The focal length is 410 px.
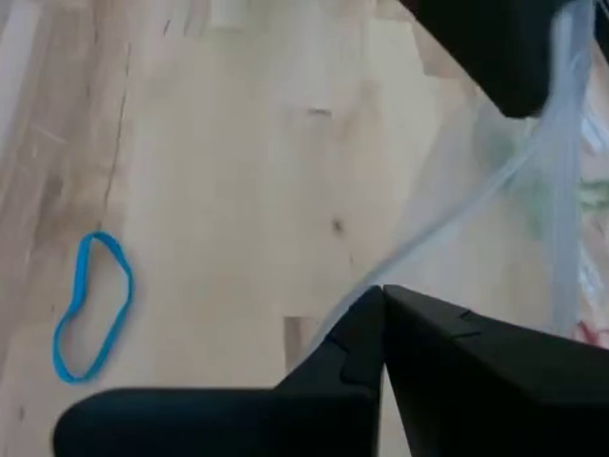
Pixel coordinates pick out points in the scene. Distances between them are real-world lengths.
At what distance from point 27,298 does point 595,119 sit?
0.461m

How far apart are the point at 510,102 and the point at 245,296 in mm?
190

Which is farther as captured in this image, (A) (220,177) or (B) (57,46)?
(B) (57,46)

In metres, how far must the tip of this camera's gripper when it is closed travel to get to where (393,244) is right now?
0.168

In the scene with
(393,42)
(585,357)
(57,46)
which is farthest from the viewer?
(393,42)

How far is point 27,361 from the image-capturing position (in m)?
0.208

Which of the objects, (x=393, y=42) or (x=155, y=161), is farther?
(x=393, y=42)

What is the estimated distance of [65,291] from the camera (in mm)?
225

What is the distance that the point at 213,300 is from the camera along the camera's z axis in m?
0.235

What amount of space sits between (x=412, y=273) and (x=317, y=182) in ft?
0.290

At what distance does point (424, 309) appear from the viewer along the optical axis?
0.274 ft

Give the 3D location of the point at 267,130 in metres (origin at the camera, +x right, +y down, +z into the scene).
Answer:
(-0.026, -0.069, 0.294)

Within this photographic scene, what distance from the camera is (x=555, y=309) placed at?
26.9 cm

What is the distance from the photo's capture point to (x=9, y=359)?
20.8 cm

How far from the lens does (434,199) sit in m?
0.292

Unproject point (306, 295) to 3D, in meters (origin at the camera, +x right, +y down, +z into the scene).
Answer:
(0.002, 0.040, 0.245)

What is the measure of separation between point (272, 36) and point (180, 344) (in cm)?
24.9

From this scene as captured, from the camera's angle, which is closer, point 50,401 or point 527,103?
point 527,103

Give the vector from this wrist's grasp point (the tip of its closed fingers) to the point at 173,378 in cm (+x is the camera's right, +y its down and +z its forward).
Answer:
(-8.7, 5.7, 10.7)

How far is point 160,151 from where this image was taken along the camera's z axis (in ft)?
0.892

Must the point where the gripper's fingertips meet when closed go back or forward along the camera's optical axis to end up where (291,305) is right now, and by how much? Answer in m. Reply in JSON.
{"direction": "forward", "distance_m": 0.133}

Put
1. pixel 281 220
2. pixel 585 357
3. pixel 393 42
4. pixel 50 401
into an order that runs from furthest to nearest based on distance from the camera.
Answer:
pixel 393 42 > pixel 281 220 > pixel 50 401 > pixel 585 357

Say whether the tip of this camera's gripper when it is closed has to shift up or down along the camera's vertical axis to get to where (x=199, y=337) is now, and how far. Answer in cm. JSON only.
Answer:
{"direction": "down", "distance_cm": 3.9}

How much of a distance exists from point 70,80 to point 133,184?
0.091 meters

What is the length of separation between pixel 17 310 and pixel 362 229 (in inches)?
7.65

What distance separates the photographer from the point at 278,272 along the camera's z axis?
249 mm

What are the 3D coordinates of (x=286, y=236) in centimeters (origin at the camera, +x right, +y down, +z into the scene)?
(-1.1, 0.5, 26.0)
